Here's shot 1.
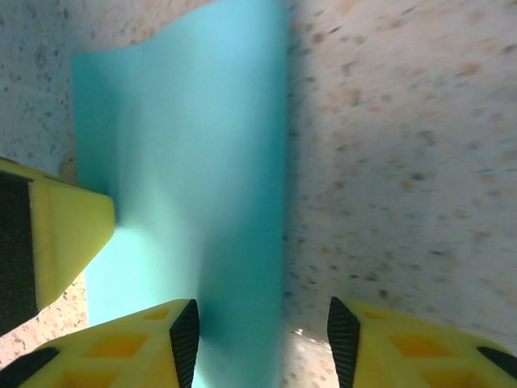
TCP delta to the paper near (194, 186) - 0.024 meters to the left, then 0.028 meters up, then 0.030 meters forward.
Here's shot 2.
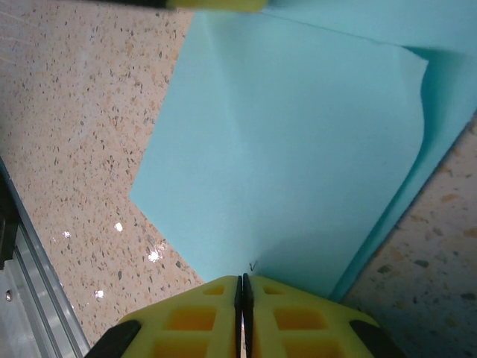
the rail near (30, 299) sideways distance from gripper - 0.172 meters to the left.
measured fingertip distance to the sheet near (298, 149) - 0.048 meters.
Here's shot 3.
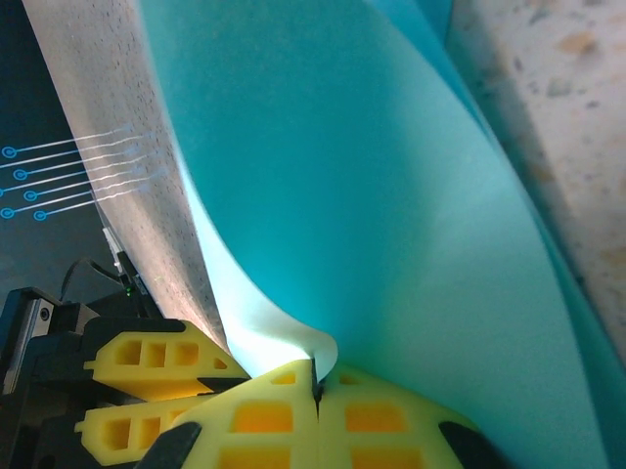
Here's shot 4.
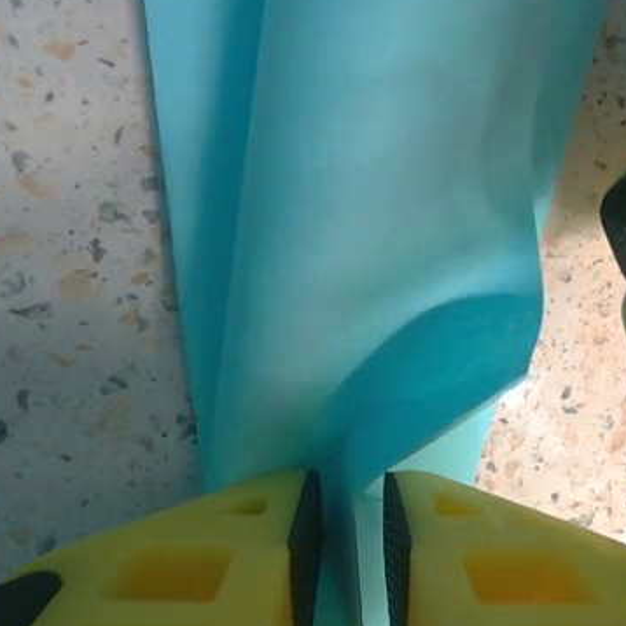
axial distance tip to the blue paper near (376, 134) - 0.019 meters.
